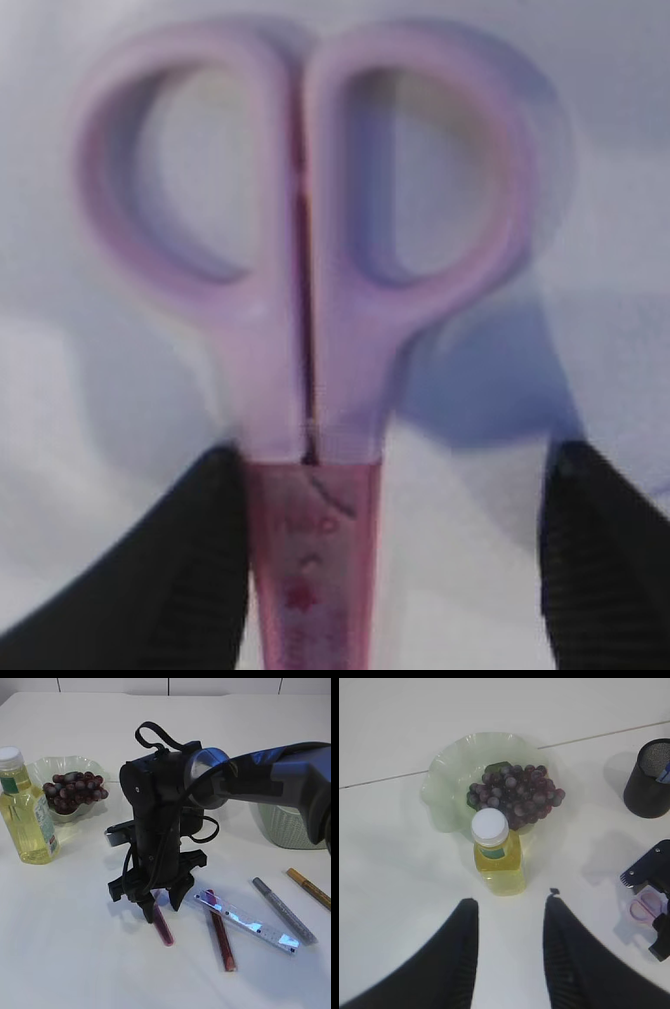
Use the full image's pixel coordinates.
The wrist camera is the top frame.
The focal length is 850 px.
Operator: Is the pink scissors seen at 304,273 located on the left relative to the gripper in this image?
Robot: Yes
